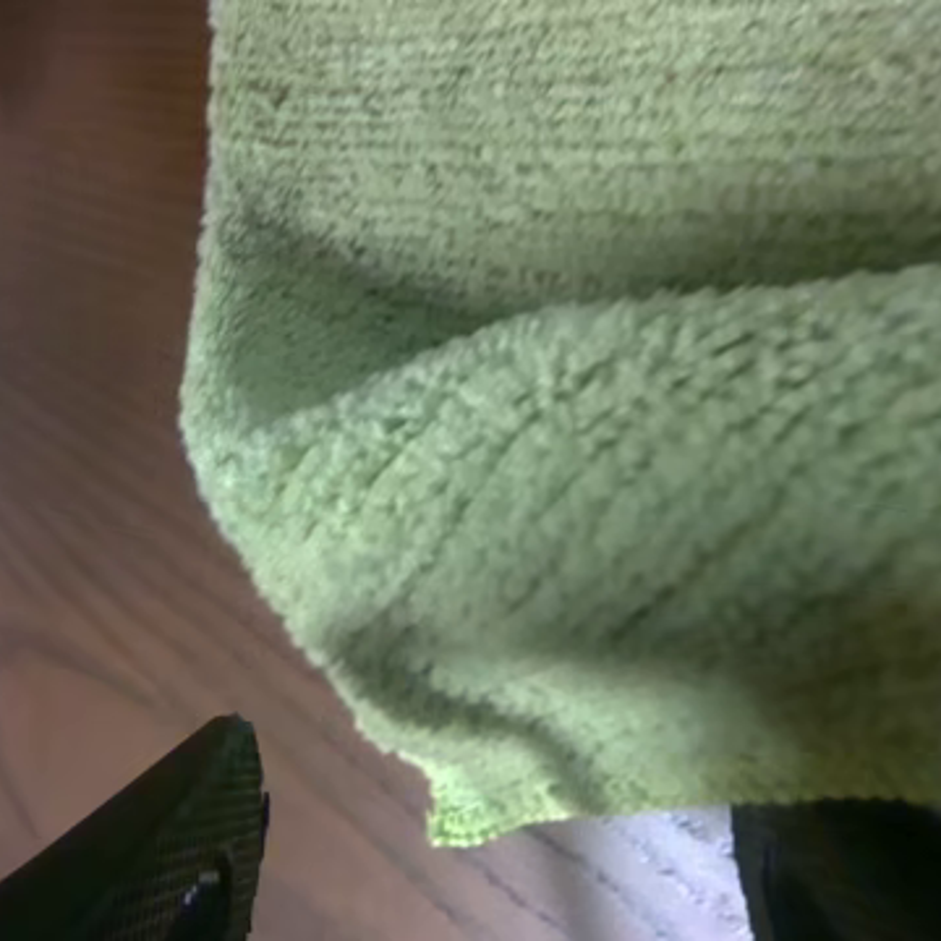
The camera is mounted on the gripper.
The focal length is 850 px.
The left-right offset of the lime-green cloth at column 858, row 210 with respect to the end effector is 39 millimetres to the right.
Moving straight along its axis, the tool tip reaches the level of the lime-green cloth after 18 millimetres.
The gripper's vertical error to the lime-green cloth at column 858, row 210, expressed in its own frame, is 59 millimetres up.
